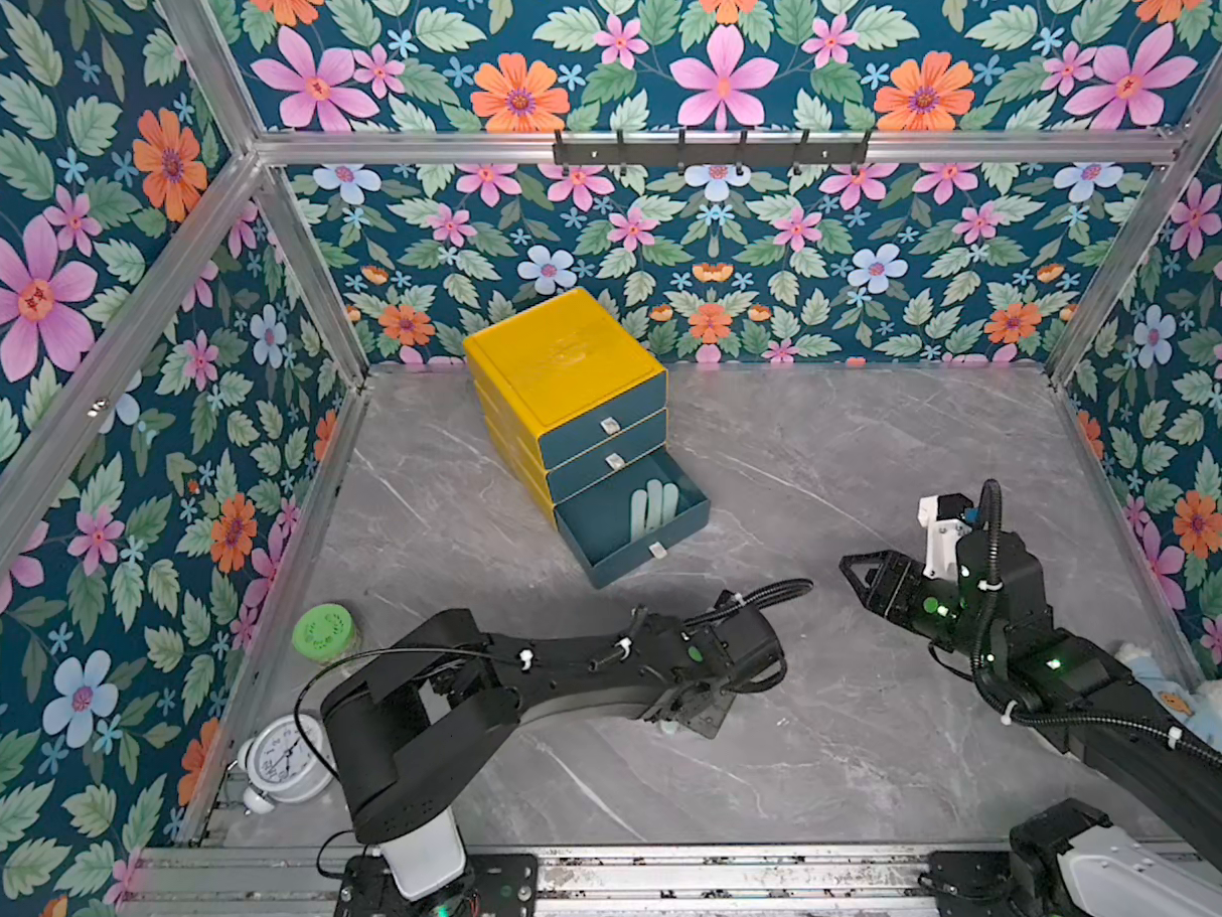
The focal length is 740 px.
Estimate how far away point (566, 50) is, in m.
0.86
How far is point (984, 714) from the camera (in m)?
0.87
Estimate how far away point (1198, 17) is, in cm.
84.3
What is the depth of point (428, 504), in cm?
105.6
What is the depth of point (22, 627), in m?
0.65
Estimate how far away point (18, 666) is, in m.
0.65
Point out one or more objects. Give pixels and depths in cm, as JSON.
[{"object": "teal top drawer", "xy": [601, 423], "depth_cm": 90.5}, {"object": "yellow drawer cabinet", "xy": [548, 363], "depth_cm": 93.8}, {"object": "aluminium base rail", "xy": [849, 889], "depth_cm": 76.3}, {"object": "green lid small jar", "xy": [326, 632], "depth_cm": 88.5}, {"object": "black hook rail", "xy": [621, 153], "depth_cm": 93.0}]
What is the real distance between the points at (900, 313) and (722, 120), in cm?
44.6
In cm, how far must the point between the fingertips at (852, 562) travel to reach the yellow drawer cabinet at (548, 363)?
44.3
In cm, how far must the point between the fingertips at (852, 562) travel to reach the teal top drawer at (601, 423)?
33.7
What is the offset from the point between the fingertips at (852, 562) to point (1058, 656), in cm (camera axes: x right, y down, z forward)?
11.4, 3.9, -22.1
